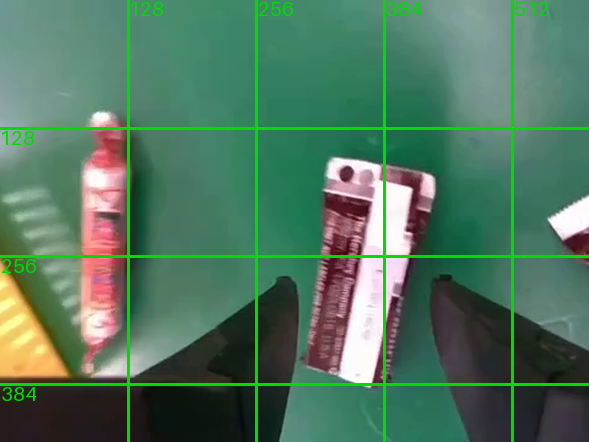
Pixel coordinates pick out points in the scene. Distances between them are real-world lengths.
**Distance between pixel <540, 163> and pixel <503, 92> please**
Estimated: 2.2 cm.

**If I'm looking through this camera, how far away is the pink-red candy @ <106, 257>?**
Close to 13.5 cm.

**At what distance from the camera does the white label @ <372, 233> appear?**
The depth is 11.3 cm.

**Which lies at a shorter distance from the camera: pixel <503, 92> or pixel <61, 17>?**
Pixel <503, 92> is nearer the lens.

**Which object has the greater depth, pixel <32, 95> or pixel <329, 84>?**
It would be pixel <32, 95>.

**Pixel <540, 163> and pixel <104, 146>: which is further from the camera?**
It would be pixel <104, 146>.

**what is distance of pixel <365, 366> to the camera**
It's about 12.0 cm away.

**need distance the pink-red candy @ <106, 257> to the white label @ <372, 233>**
I get 8.7 cm.

